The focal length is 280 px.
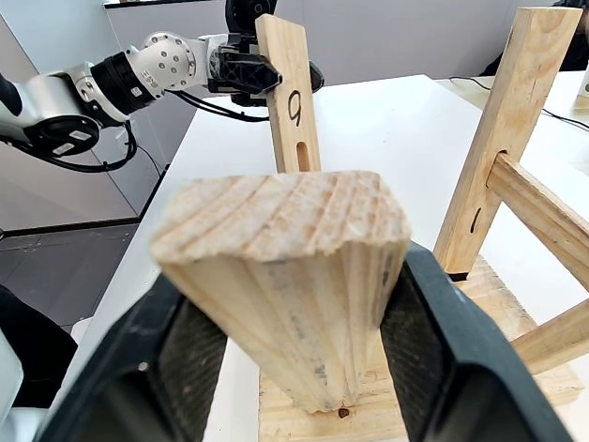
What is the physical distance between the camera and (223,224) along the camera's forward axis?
0.199 ft

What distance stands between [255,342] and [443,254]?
236mm

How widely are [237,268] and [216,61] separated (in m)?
0.302

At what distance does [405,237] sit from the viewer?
0.057 metres

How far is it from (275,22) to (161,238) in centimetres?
23.0

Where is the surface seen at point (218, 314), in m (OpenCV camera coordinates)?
(-0.018, 0.022, 0.066)

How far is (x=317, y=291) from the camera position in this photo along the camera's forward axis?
0.062 meters

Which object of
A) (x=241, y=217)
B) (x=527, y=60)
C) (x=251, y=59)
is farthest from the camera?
(x=251, y=59)

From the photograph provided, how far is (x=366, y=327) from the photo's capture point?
77 millimetres

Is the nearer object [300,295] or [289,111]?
[300,295]

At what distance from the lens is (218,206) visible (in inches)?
2.55

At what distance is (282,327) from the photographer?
7.0 centimetres

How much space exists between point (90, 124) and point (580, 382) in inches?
19.95

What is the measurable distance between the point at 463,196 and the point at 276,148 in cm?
15.8

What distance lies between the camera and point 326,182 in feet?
0.226

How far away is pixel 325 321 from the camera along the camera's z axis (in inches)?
2.77

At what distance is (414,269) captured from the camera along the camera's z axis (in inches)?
2.60

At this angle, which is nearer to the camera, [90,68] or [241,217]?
[241,217]

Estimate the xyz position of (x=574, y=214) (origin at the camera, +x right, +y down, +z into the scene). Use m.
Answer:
(0.147, -0.003, 0.147)

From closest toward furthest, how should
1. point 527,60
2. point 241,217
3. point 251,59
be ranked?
point 241,217, point 527,60, point 251,59

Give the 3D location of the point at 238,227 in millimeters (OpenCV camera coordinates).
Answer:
(-12, 1, 60)

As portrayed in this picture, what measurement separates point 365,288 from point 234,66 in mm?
244

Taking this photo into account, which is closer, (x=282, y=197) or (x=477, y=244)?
(x=282, y=197)
